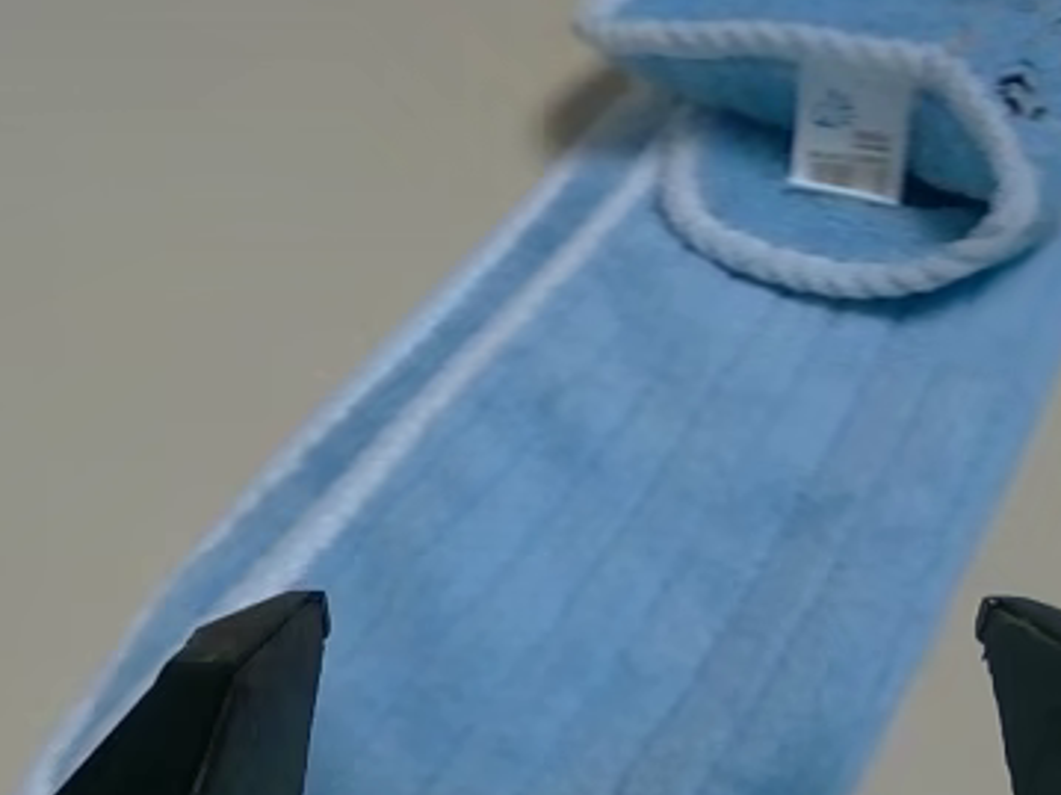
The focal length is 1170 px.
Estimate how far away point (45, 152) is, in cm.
32.1
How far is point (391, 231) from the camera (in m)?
0.297
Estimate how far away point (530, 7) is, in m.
0.368
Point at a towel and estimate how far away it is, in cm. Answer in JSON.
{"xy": [639, 521], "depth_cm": 22.9}
